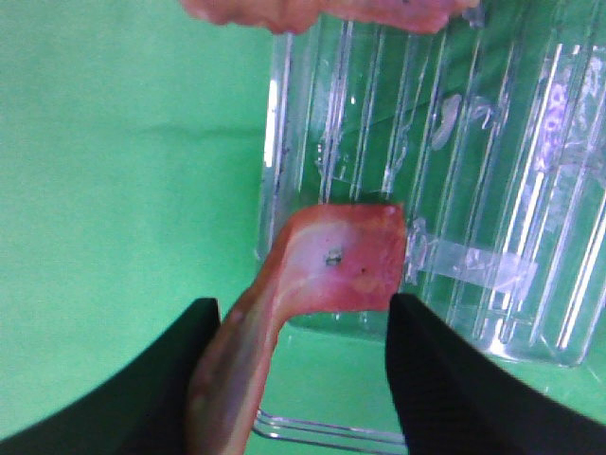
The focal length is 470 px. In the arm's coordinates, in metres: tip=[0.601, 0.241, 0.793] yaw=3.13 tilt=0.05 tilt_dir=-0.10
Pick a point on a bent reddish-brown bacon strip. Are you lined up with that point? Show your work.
Bent reddish-brown bacon strip: at (331, 266)
Where the gripper would land: (306, 247)
Gap right in the picture ≈ 0.010 m
Gap up in the picture ≈ -0.010 m
Picture right, in the arm's axes = (cos(yaw), sin(yaw)) = (cos(3.13), sin(3.13)) = (-1.000, 0.012)
Picture up, in the arm's axes = (-sin(yaw), cos(yaw)) = (-0.012, -1.000)
Move = gap right × picture right + gap up × picture up = 0.010 × (-1.000, 0.012) + (-0.010) × (-0.012, -1.000) = (-0.010, 0.010) m
Goal = tip + move = (0.601, 0.241) + (-0.010, 0.010) = (0.591, 0.251) m
Distance to move = √((-0.010)² + 0.010²) = 0.014 m
Lined up (within 0.02 m)? 0.014 < 0.02, so yes
